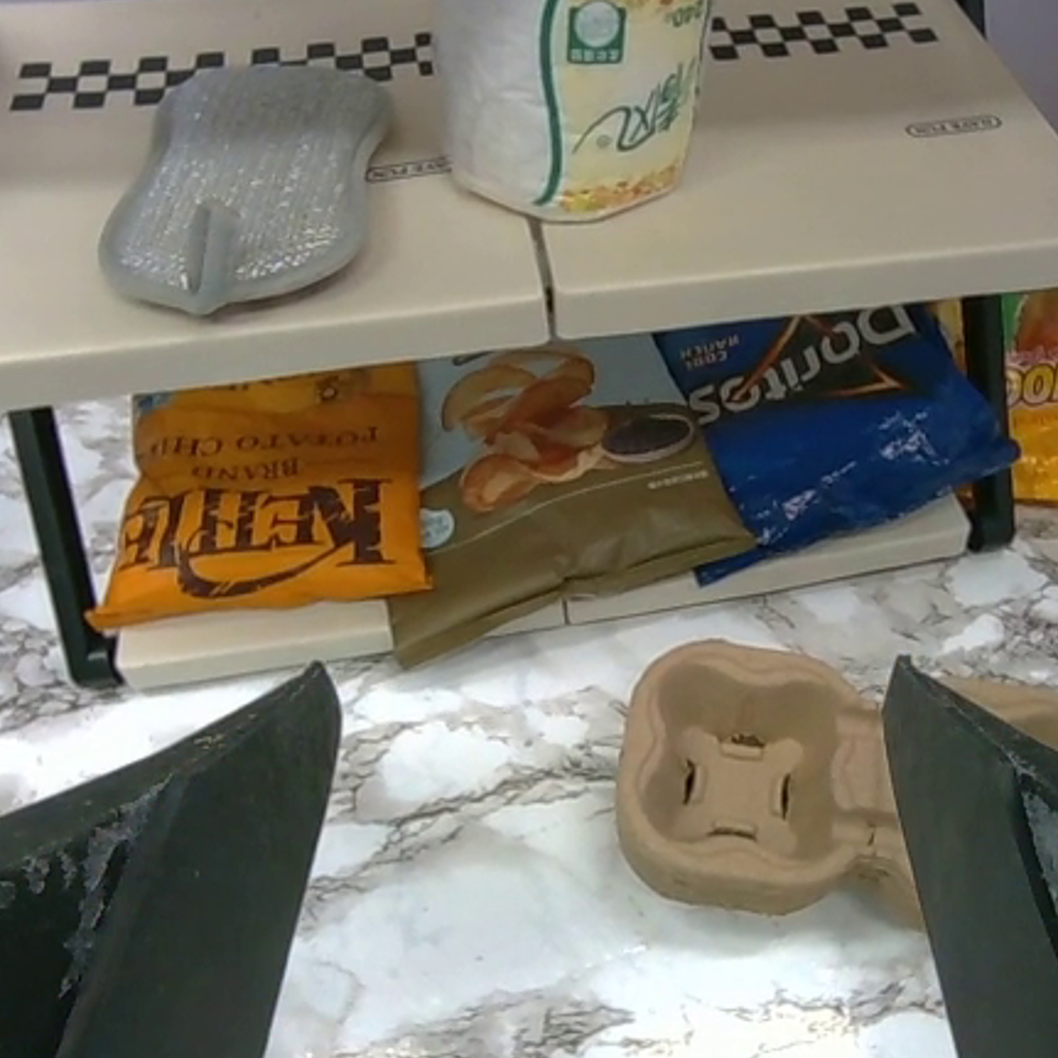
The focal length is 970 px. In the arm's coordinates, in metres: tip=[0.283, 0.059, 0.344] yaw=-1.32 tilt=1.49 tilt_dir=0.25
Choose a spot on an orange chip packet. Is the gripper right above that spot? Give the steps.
Orange chip packet: pixel (273, 499)
Where the gripper would land: (626, 1054)
Offset right in the picture ≈ -0.183 m
Offset up in the picture ≈ 0.249 m
Picture right, in the arm's axes = (cos(yaw), sin(yaw)) = (cos(-1.32), sin(-1.32)) = (0.248, -0.969)
Picture up, in the arm's axes = (-sin(yaw), cos(yaw)) = (0.969, 0.248)
Move = offset right × picture right + offset up × picture up = -0.183 × (0.248, -0.969) + 0.249 × (0.969, 0.248) = (0.196, 0.239) m
Target = tip + move = (0.283, 0.059) + (0.196, 0.239) = (0.479, 0.298) m
Distance to move = √(0.196² + 0.239²) = 0.309 m
Lined up (within 0.02 m)? 0.309 ≥ 0.02, so no
